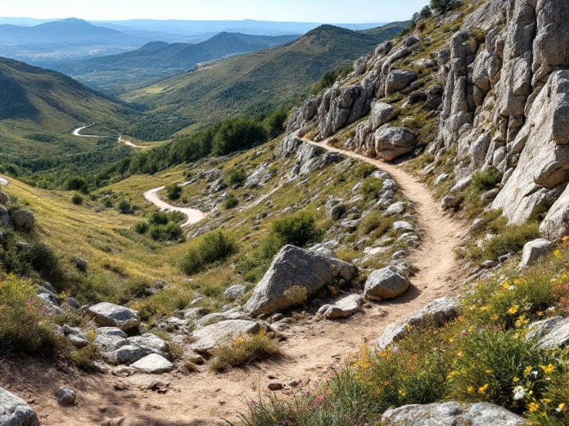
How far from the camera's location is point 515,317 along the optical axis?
10.7 meters

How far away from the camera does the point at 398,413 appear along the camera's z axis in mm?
7429

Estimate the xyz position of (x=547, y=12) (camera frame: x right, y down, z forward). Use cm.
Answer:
(1427, -1139, 2757)

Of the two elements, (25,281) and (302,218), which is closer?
(25,281)

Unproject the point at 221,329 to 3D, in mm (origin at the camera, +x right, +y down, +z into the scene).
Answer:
(-2336, 4039, 15576)

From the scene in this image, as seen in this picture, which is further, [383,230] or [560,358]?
[383,230]

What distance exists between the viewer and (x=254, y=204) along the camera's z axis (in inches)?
2549

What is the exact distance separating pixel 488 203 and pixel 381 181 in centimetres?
1280

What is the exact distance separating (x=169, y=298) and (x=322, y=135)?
2211 inches

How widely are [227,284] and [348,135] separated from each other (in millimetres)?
44092

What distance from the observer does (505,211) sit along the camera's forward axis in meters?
24.3

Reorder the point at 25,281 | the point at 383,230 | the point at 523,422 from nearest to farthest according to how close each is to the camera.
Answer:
1. the point at 523,422
2. the point at 25,281
3. the point at 383,230

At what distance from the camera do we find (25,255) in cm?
1836

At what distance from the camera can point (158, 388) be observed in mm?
11275

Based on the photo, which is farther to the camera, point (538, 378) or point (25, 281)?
point (25, 281)

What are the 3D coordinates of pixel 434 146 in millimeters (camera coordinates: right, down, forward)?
(13767, -6591, 46179)

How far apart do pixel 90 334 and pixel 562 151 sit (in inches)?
780

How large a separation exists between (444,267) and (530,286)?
11.1 meters

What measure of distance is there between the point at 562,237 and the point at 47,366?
55.0ft

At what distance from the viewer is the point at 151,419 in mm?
9301

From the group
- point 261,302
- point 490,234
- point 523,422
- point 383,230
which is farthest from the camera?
point 383,230

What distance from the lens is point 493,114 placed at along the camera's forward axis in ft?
116

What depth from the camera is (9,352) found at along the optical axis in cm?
984
